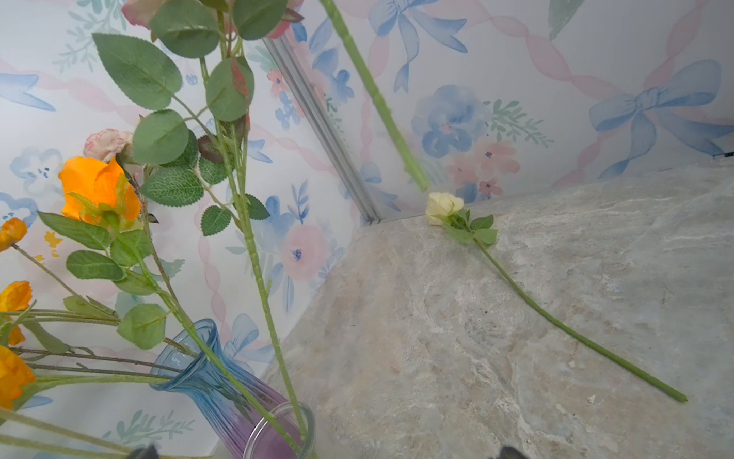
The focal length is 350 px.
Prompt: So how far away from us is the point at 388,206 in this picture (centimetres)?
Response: About 96.4 centimetres

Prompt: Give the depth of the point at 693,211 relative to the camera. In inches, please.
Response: About 19.5 inches

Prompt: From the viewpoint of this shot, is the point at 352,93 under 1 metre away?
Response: Yes

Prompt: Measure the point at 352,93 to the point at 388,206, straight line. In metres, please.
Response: About 0.288 metres

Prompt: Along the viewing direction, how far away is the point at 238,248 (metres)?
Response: About 0.682 metres

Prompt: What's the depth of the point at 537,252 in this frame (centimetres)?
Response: About 56.5 centimetres

